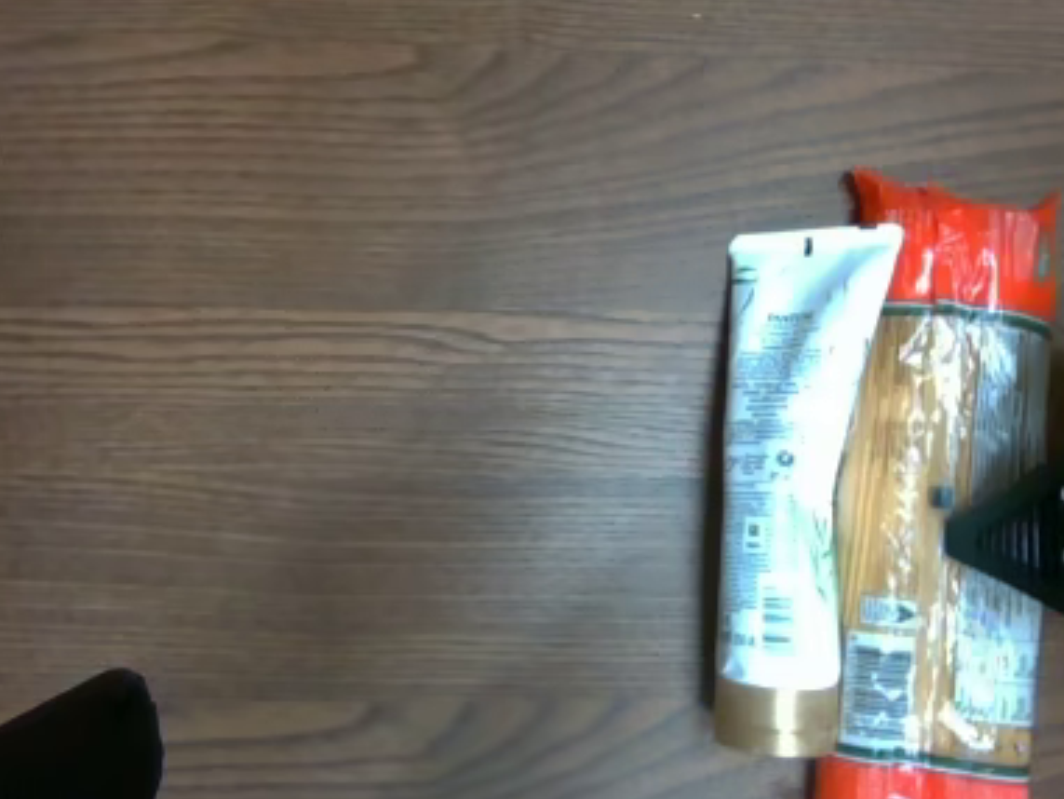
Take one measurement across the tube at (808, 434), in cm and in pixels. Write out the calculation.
Physical size ~ 20.8 cm
Endpoints: (797, 756), (815, 231)
Size in pixels = sqrt((815 - 797)**2 + (756 - 231)**2) = 525 px
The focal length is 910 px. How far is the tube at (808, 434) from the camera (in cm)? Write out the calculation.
Distance = focal length * physical size / size in pixels = 910 * 20.8 / 525 = 36.1 cm
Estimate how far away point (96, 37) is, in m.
0.391
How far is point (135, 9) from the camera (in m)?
0.394
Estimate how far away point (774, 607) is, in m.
0.339
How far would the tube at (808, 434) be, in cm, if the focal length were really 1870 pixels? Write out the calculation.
Distance = focal length * physical size / size in pixels = 1870 * 20.8 / 525 = 74.1 cm
